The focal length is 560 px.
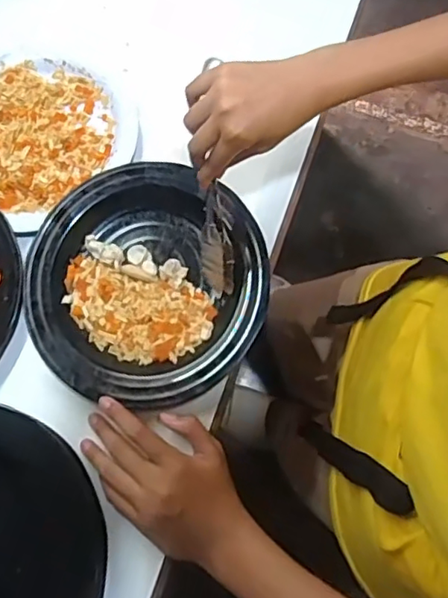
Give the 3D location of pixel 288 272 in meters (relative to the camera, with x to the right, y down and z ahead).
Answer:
(0.151, -0.082, 1.384)

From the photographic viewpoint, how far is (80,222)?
55.8 centimetres

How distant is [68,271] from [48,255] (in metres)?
0.025

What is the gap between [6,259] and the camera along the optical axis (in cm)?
55.2

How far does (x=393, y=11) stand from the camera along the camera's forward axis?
1.582m

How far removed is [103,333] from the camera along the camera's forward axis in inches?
21.40

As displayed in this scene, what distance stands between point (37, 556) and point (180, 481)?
0.386 ft

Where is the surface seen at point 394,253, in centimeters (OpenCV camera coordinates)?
(42.0, -13.2, 142.5)

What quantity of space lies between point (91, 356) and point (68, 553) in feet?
0.474

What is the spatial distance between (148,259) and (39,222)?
4.61 inches

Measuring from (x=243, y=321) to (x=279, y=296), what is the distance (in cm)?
37.5

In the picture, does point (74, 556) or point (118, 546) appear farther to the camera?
point (118, 546)

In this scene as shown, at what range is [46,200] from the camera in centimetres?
57.0

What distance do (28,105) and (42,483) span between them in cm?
37.0

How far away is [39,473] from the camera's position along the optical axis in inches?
19.70

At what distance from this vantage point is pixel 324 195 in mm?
1469

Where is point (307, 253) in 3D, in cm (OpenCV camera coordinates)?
(20.1, -12.9, 139.5)

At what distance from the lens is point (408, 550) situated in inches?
17.46

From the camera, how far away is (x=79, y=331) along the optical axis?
0.543 meters

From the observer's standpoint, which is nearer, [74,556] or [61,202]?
[74,556]
